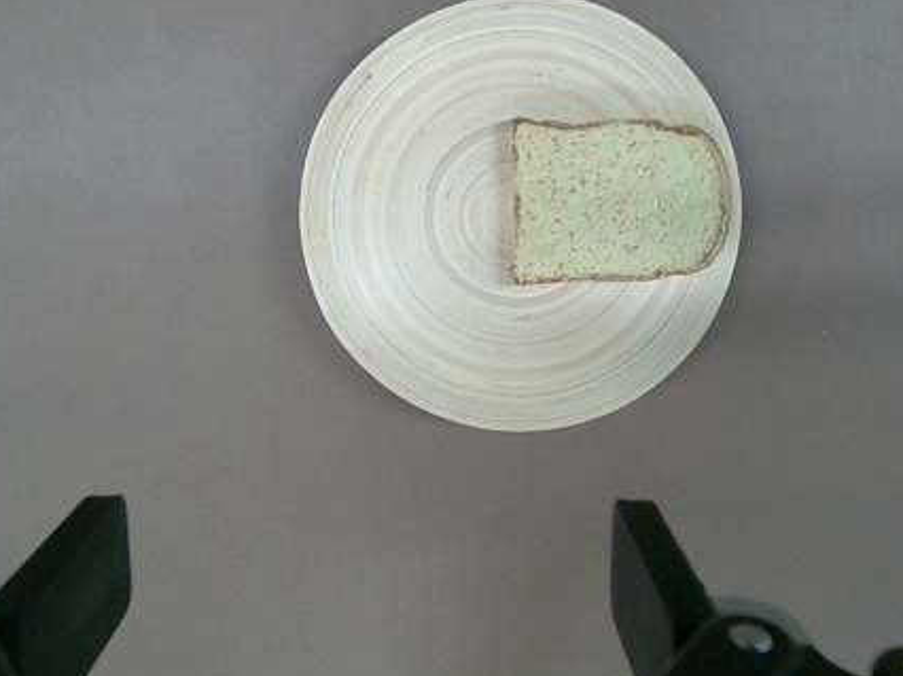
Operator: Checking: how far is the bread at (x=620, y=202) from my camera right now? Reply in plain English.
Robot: Looks like 56.1 centimeters.
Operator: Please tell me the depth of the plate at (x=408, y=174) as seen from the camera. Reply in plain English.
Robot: Somewhere near 58.9 centimeters.
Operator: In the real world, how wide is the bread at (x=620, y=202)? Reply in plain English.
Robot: Maybe 14.1 centimeters.
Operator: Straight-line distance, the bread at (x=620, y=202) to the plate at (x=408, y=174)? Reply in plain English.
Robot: 14.9 centimeters
